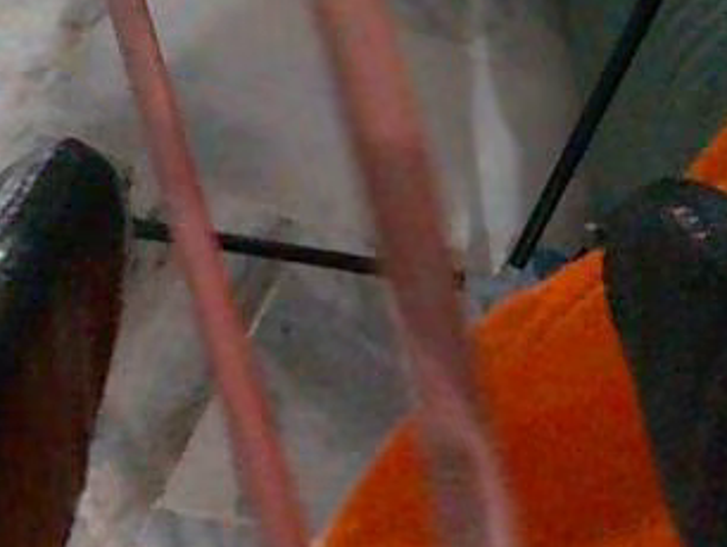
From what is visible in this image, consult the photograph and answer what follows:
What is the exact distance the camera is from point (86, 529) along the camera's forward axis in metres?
0.751

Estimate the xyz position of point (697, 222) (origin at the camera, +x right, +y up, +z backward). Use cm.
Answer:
(2.8, 0.5, -8.4)

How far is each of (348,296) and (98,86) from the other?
31.9cm

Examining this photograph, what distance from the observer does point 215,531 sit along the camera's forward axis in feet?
2.568

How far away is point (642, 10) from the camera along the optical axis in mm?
750

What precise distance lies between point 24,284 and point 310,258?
2.703 feet

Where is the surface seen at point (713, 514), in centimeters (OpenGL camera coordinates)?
(2.8, -1.9, -8.3)

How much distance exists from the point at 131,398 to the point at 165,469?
6.5 cm

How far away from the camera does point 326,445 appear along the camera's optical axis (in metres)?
0.846

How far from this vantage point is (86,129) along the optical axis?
0.896 m

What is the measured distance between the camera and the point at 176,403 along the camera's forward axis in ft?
2.679

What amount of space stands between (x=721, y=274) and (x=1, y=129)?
88.0cm

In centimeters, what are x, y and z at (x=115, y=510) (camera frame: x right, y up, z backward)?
(-19.5, -18.4, -76.4)

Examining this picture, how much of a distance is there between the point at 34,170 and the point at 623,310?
0.059 metres

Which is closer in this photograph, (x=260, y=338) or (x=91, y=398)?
(x=91, y=398)

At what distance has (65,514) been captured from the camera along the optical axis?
0.265 ft

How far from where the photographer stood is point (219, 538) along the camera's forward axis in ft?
2.564

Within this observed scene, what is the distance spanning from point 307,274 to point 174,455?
0.690ft

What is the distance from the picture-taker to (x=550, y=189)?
856mm
